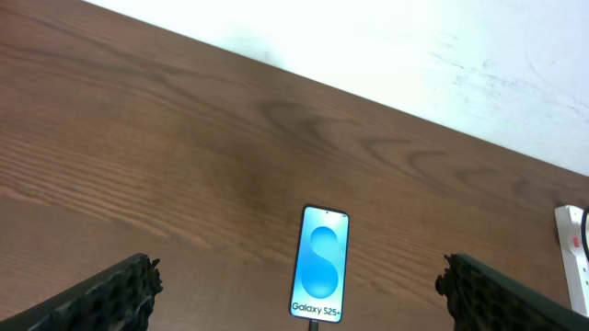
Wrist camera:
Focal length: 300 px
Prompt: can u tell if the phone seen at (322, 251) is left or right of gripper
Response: right

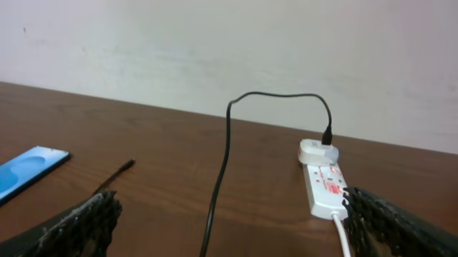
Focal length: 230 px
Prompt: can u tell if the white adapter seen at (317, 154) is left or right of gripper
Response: right

